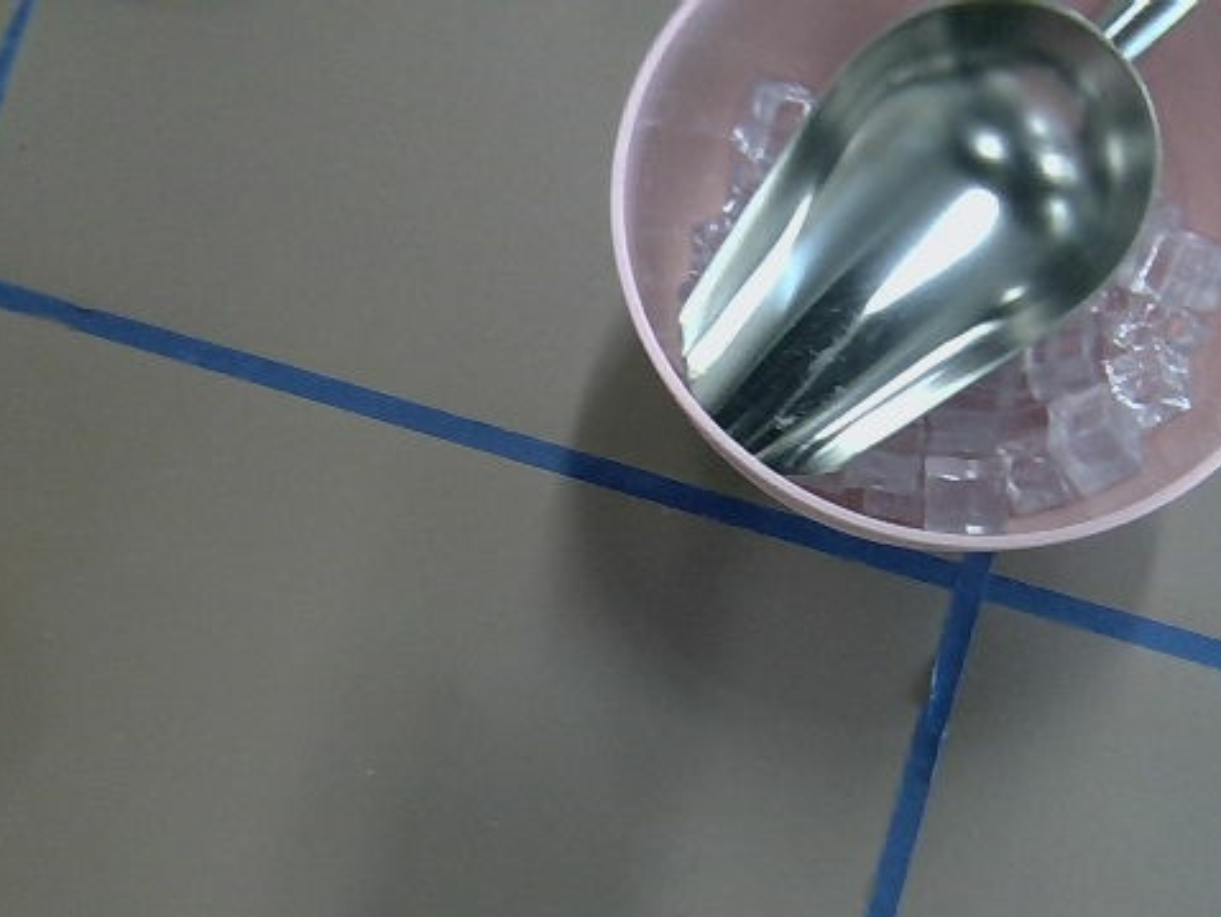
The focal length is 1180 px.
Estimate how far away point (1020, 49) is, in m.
0.34
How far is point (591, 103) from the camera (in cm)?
44.6
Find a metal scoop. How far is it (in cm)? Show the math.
Position in the image: (961, 190)
Endpoints: (815, 112), (1078, 303)
Size in pixels = √((1078 - 815)² + (303 - 112)²) = 325 px
Real size ≈ 9.5 cm
Distance = focal length × real size / size in pixels = 1180 × 9.5 / 325 = 34.5 cm
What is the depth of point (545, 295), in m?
0.43
